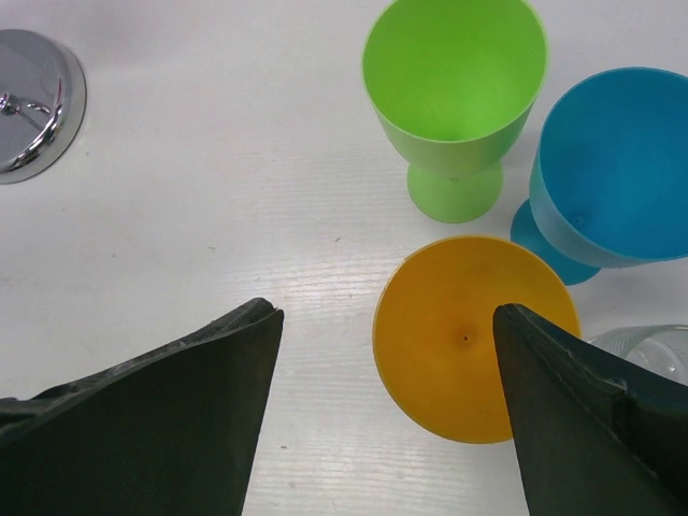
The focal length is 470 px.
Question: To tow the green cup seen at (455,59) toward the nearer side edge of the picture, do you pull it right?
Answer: yes

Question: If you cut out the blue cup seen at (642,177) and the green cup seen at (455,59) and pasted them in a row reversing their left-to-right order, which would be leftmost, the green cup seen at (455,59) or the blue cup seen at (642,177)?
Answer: the blue cup

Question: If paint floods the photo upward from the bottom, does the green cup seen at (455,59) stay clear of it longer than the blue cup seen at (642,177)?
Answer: yes

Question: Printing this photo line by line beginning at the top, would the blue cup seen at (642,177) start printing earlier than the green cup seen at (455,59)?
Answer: no

